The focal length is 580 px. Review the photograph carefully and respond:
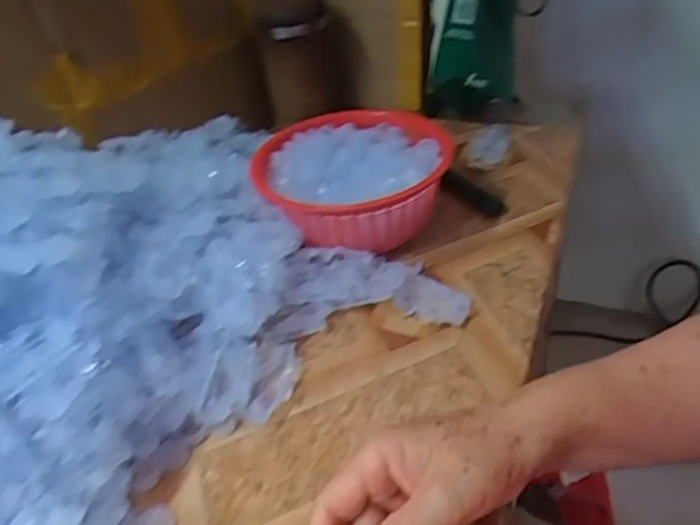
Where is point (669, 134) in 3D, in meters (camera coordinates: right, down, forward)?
(0.612, -0.245, 1.111)

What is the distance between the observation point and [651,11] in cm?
86.4

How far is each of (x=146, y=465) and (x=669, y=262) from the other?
50.02 inches

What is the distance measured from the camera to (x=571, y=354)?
1510 mm

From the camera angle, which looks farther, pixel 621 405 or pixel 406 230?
pixel 406 230

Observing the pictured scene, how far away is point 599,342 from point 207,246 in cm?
131.3

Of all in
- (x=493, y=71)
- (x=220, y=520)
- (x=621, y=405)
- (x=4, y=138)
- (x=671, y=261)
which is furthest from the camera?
(x=671, y=261)

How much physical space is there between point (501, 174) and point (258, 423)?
0.39 metres

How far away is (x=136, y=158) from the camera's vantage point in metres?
0.56

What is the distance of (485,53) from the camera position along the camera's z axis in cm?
70.2

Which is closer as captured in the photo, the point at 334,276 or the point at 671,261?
the point at 334,276

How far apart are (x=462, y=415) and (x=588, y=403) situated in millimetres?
71

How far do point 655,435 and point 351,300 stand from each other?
24.3 cm

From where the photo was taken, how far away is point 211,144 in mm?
666

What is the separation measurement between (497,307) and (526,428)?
0.594 ft

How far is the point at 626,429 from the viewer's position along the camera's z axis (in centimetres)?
32.1

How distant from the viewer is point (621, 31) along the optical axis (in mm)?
850

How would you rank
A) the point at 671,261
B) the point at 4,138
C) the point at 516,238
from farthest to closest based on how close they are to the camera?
1. the point at 671,261
2. the point at 516,238
3. the point at 4,138

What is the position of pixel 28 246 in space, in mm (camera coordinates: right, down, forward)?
(-217, -11, 392)

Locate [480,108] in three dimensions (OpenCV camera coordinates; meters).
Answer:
(0.167, -0.196, 0.738)

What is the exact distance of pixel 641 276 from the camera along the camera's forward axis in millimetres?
1317

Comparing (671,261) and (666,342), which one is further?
(671,261)

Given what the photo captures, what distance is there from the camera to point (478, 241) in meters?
0.55
